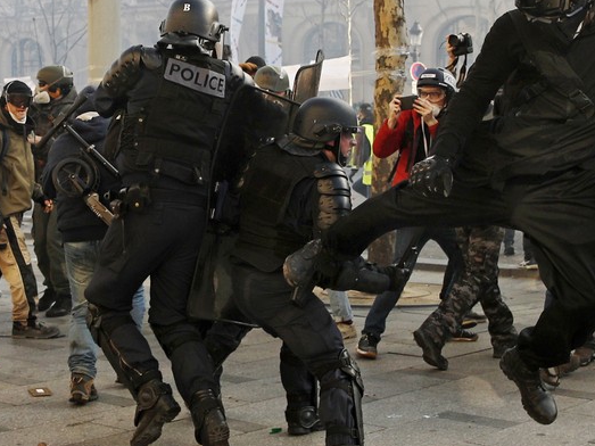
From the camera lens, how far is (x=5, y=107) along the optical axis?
900 centimetres

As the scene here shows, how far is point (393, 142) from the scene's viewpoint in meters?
7.98

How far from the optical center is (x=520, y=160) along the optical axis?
486 centimetres

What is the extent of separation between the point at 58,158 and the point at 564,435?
2.97 m

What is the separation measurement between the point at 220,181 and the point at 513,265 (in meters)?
7.64

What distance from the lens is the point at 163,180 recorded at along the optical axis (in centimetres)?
570

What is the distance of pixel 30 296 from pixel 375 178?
3.87 meters

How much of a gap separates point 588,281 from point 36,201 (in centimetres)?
563

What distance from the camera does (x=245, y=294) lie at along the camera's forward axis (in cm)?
548

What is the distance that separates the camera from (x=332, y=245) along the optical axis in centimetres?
513

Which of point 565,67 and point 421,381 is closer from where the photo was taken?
point 565,67

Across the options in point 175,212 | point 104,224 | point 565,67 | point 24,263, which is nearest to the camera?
point 565,67

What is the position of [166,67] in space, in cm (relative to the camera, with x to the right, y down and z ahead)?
(-56, -67, 569)

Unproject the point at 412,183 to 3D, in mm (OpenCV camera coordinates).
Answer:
(430, -147, 4912)

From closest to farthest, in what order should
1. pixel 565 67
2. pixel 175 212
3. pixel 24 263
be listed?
pixel 565 67
pixel 175 212
pixel 24 263

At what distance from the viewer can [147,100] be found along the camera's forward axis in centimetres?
575

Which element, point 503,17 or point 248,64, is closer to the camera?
point 503,17

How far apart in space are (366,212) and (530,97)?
2.50 ft

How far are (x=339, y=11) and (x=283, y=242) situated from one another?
180ft

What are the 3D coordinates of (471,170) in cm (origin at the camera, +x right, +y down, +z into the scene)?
(66, -20, 499)

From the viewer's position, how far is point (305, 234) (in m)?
5.45

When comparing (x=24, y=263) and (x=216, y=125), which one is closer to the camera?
(x=216, y=125)

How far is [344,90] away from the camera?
1011 inches
